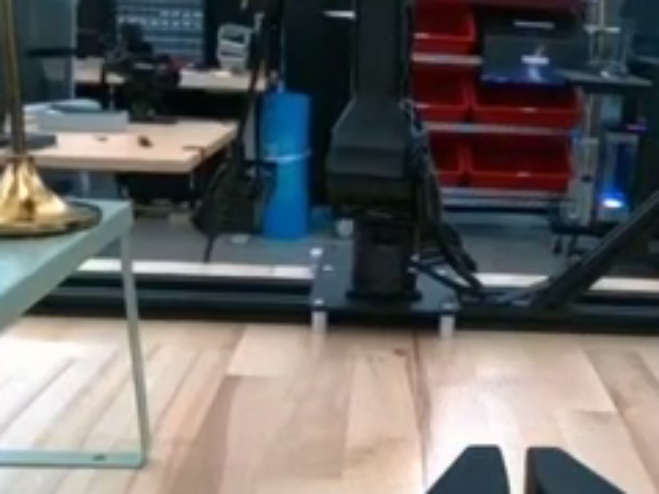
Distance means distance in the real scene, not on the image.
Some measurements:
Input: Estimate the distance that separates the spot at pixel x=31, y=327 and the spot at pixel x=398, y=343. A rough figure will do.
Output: Approx. 29 cm
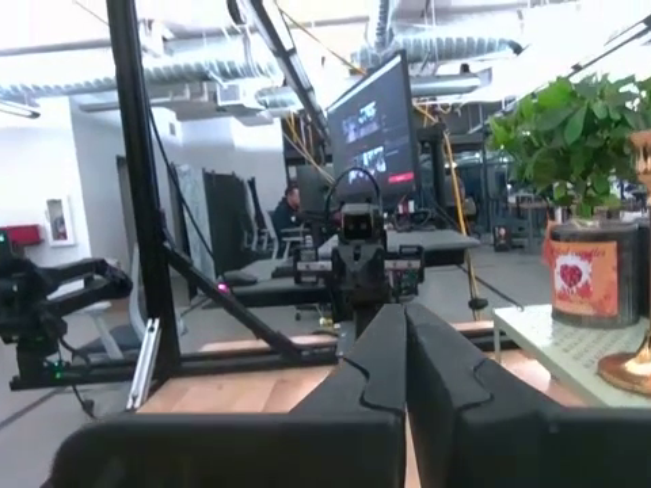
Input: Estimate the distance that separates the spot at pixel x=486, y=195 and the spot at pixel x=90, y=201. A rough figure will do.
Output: Approx. 477 cm
